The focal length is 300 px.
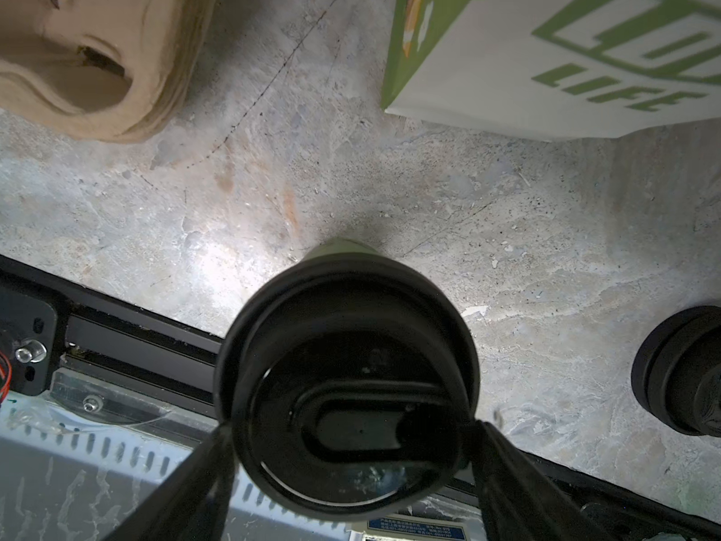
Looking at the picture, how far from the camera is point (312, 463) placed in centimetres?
9.2

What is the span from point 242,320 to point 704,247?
303mm

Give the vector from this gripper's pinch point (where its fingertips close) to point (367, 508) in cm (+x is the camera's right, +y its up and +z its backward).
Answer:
(0.6, -2.3, -0.5)

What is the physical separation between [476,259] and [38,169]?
0.28 meters

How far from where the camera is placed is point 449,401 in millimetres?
88

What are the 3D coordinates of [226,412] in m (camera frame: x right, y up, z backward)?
(-0.044, -0.044, -0.100)

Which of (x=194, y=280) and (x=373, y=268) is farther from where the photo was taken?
(x=194, y=280)

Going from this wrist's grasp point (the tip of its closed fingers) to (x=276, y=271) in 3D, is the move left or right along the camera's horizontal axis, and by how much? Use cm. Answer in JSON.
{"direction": "left", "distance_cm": 5.2}

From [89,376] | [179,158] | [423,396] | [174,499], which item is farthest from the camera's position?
[89,376]

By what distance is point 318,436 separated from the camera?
0.09 meters

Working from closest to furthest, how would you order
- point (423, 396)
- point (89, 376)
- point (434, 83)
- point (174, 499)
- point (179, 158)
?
point (174, 499) < point (423, 396) < point (434, 83) < point (179, 158) < point (89, 376)

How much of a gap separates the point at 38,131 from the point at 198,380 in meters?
0.17

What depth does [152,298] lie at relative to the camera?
202mm

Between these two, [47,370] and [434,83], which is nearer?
[434,83]

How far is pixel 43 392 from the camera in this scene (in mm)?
206

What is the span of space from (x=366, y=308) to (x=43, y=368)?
0.25 metres

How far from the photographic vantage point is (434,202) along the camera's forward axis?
198 mm

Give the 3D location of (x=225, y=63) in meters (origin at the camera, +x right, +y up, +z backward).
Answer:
(-0.077, 0.111, -0.171)

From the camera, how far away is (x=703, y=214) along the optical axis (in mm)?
211

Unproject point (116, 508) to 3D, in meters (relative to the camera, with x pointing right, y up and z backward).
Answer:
(-0.193, -0.176, -0.238)

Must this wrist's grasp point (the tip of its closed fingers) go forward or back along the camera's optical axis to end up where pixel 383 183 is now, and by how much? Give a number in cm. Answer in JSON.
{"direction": "forward", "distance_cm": 9.8}

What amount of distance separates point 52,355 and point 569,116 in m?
0.31

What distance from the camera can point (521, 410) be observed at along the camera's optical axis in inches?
9.50

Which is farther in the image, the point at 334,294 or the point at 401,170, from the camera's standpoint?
the point at 401,170

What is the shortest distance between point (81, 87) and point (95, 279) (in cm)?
11.8

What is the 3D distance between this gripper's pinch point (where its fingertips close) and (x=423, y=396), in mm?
28

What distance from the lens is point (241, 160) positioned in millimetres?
184
